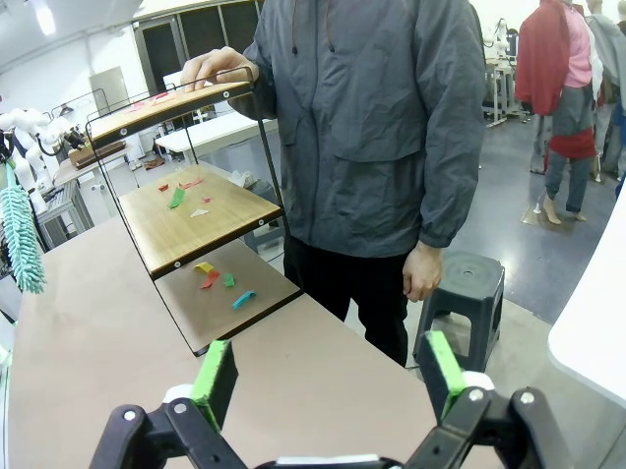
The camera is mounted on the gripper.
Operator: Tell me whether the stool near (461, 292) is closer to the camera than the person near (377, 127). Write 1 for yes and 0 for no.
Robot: 0
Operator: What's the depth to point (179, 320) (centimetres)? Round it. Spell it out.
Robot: fifty-eight centimetres
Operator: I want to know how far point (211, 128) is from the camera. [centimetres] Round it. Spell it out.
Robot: two hundred five centimetres
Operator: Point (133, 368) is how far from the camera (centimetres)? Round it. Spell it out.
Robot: forty-nine centimetres
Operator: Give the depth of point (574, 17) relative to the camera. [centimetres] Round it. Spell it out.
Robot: one hundred twenty-eight centimetres
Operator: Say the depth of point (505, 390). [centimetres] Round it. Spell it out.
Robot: one hundred eight centimetres
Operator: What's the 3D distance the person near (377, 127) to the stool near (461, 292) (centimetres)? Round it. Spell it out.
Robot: seventy-nine centimetres
